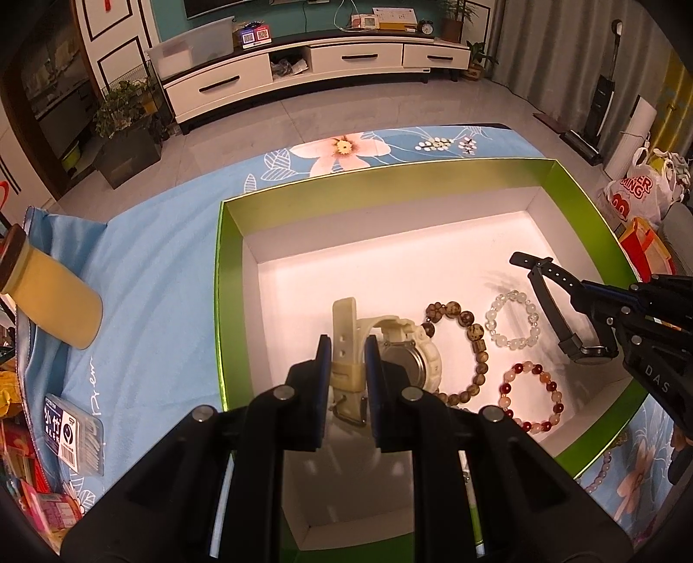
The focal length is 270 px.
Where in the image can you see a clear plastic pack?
(76, 438)

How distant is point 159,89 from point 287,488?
1819 millimetres

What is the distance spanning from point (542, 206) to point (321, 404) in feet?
0.86

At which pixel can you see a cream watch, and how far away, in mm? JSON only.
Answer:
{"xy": [407, 347], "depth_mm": 138}

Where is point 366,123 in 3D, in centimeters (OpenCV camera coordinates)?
(9.8, -75.0, 116.7)

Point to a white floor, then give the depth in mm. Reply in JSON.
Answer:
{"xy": [297, 310], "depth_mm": 185}

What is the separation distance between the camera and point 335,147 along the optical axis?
0.28 metres

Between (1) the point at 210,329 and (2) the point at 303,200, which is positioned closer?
(2) the point at 303,200

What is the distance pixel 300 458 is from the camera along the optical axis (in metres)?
0.13

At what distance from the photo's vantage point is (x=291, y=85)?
125.6 cm

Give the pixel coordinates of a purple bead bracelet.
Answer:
(607, 472)

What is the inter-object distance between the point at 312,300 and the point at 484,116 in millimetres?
1718

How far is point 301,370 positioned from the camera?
0.09 meters

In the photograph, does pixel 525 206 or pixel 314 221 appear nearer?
pixel 314 221

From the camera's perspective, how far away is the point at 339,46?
3.672ft

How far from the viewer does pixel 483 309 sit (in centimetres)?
18.1

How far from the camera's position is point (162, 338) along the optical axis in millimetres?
174

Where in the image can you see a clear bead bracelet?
[513, 318]

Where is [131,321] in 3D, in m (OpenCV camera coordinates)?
(-0.195, 0.043, 0.181)

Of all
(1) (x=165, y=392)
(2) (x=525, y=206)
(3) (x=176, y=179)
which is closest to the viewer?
(1) (x=165, y=392)

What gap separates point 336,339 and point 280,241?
0.312ft

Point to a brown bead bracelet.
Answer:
(474,342)

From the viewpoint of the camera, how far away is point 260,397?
7.3cm
